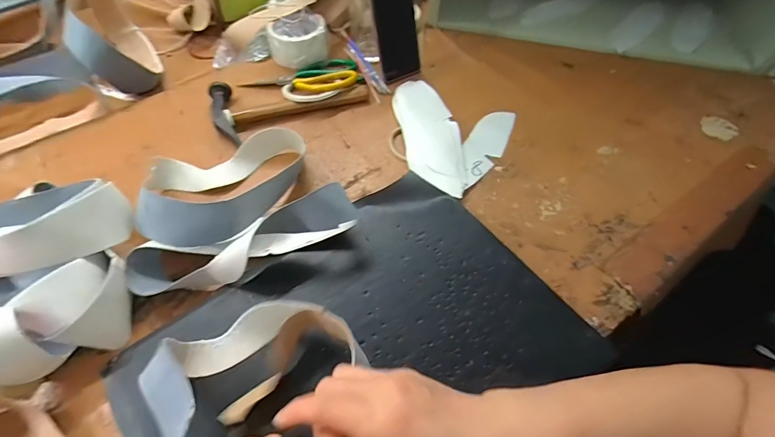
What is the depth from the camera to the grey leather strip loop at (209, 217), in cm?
48.0
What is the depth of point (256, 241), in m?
0.388
